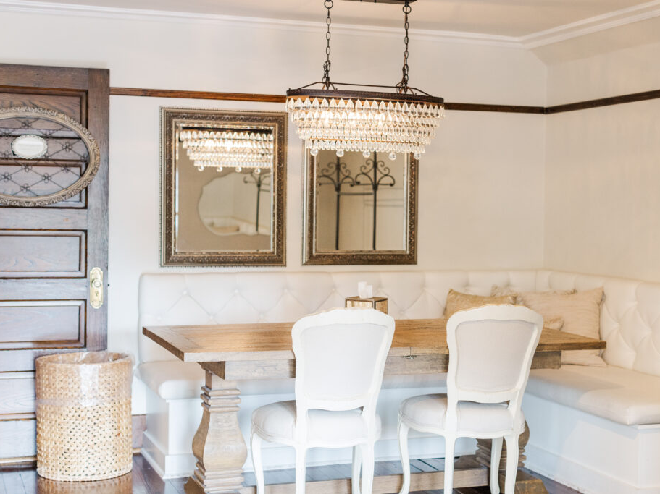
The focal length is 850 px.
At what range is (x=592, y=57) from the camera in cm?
535

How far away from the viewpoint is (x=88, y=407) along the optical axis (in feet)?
14.0

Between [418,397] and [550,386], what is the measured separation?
2.98ft

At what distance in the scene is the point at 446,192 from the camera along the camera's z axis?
18.3 ft

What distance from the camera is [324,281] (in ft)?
16.8

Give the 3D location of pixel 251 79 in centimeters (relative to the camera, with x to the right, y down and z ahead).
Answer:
(-47, -100, 511)

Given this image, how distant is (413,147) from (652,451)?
176 cm

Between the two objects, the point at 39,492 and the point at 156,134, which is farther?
the point at 156,134

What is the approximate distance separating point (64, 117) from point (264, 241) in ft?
4.45

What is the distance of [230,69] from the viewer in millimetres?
5077

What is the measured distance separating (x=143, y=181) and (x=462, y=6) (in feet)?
6.77

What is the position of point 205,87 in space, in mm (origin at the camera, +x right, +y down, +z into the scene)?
(-734, -938, 5032)

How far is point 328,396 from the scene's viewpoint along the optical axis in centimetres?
341

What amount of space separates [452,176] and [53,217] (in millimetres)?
2504

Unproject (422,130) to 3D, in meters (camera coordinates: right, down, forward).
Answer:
(0.42, -0.53, 3.84)

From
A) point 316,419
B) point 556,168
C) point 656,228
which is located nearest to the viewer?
point 316,419

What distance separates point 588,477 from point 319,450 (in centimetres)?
136

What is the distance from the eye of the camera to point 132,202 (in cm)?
493

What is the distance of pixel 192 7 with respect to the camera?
4825mm

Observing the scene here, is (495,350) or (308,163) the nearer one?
(495,350)

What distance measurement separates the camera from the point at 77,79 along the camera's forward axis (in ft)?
15.5

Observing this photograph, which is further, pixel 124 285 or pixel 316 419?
pixel 124 285

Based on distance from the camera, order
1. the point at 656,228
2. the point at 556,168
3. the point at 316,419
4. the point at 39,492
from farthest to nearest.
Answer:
the point at 556,168 → the point at 656,228 → the point at 39,492 → the point at 316,419
